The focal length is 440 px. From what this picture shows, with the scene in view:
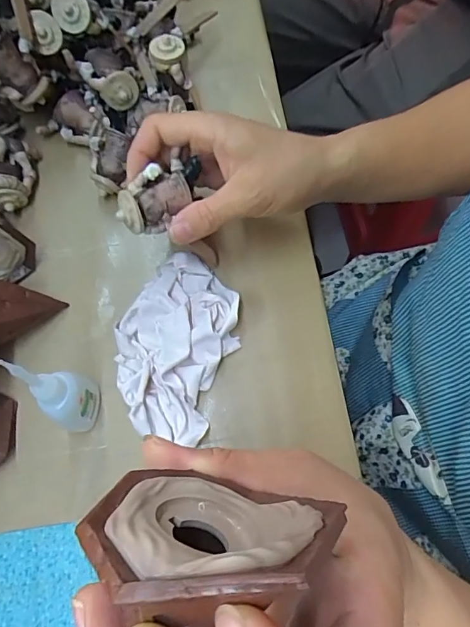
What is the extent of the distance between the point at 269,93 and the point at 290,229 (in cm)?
14.8

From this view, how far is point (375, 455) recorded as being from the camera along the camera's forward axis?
38.1cm

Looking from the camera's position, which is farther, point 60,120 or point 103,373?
point 60,120

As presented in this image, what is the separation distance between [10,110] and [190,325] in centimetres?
25.4

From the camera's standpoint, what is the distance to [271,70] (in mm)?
422

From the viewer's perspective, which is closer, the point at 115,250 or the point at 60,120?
the point at 115,250

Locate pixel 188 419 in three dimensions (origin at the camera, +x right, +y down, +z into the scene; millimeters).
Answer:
(-31, 71, 292)

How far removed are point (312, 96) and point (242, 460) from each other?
24.65 inches

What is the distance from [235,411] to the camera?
301 mm

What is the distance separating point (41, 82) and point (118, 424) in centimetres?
26.7

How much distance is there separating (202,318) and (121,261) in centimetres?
8.8

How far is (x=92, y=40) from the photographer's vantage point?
37.4cm

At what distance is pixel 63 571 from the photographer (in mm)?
266

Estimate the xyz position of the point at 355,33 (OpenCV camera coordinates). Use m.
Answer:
(0.187, -0.429, 0.721)

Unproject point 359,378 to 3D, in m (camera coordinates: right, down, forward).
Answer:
(0.119, 0.063, 0.419)

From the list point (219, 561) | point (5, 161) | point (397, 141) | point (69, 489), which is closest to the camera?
point (219, 561)

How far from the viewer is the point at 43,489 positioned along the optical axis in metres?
0.287

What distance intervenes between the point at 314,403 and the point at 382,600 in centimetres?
19.6

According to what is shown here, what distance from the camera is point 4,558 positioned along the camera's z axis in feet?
0.888

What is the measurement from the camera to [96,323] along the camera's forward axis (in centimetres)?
33.3

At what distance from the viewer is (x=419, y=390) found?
1.137 ft

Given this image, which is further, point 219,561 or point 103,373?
point 103,373

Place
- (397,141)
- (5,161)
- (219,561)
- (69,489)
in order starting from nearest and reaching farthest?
(219,561) < (69,489) < (397,141) < (5,161)
